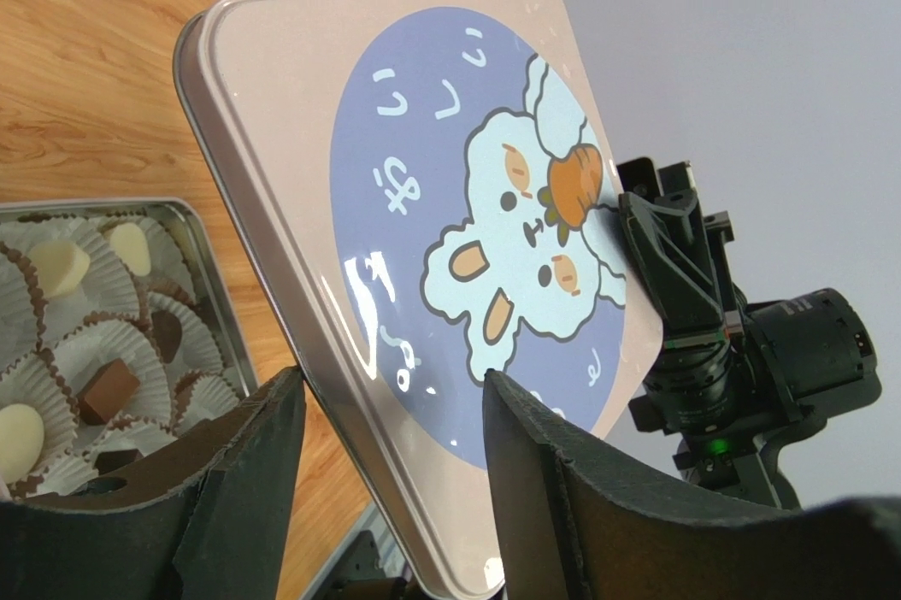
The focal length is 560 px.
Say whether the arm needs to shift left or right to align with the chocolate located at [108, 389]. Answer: Going by the photo, left.
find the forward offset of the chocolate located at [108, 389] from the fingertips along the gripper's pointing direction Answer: I'd say 3.2 inches.
